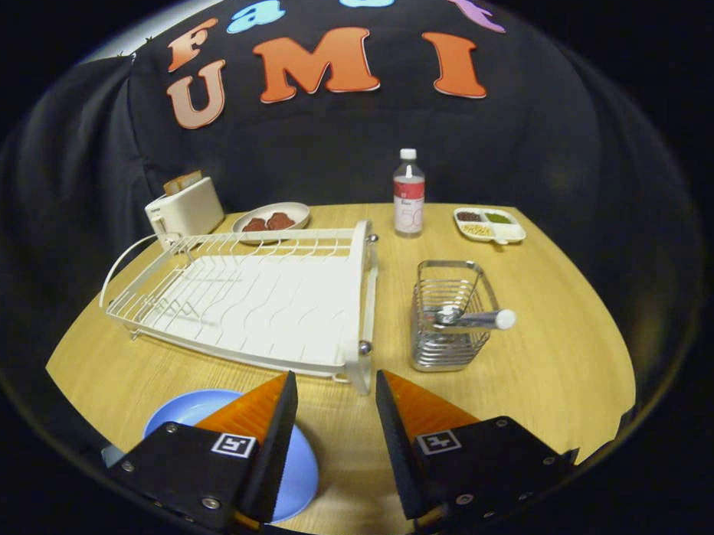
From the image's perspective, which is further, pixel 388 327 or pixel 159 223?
pixel 159 223

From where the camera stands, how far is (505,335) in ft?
0.951

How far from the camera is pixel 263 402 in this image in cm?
10.1

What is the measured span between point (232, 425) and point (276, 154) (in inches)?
30.10

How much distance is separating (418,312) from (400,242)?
26.3 cm

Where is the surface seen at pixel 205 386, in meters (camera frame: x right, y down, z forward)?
(-0.184, 0.171, 0.236)

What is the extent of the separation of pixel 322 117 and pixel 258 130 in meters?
0.199

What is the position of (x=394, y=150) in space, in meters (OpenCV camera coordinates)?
(0.111, -0.367, 0.615)

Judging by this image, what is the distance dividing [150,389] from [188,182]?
1.775 feet

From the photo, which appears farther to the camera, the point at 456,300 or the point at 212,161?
the point at 212,161

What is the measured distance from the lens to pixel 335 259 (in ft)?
1.378

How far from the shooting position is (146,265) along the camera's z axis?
46.4cm

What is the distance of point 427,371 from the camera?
0.261m

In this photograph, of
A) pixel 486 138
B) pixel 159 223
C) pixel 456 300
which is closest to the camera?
pixel 456 300

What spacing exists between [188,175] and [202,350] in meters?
0.510

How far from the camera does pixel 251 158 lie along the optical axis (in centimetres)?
66.2

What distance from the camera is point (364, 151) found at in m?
0.628

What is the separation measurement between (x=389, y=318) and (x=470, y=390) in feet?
0.513

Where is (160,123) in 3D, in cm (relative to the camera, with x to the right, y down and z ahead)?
(-70.2, -63.2, 55.0)

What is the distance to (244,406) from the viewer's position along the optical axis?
9.4 cm

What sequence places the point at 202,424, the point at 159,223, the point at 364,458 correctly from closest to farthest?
the point at 202,424 → the point at 364,458 → the point at 159,223

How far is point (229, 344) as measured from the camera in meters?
0.293

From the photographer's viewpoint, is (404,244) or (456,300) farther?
(404,244)
